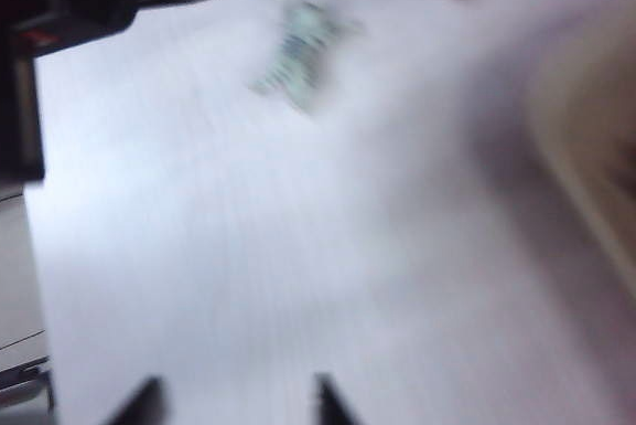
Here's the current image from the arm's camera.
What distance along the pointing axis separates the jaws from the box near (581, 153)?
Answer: 0.131 m.
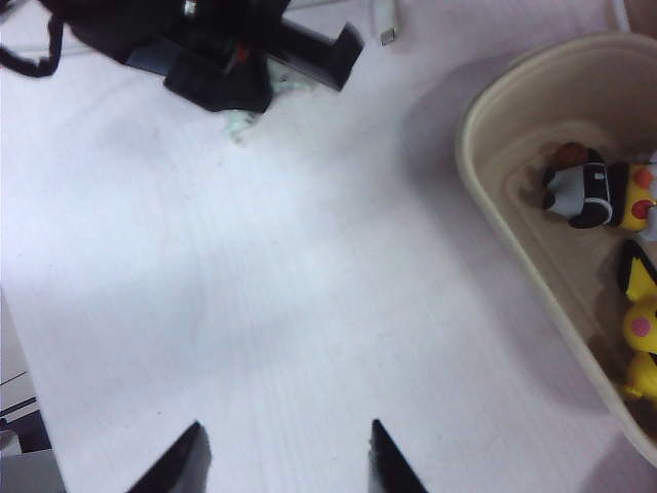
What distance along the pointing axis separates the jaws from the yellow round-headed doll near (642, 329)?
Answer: 0.096 m.
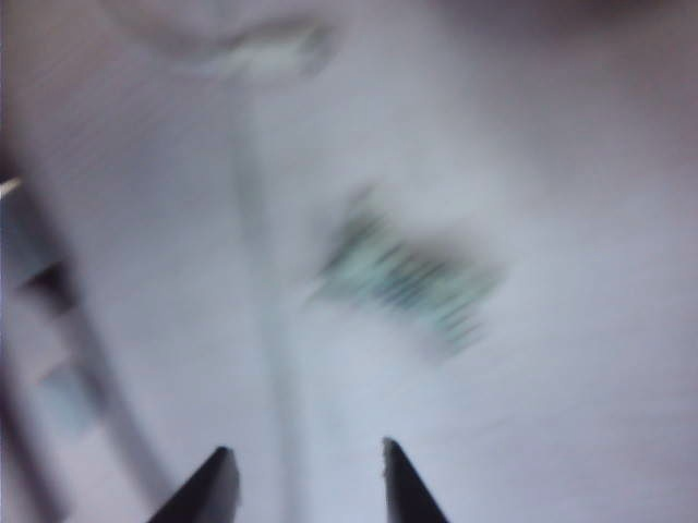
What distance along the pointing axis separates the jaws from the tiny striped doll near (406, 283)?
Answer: 0.086 m.
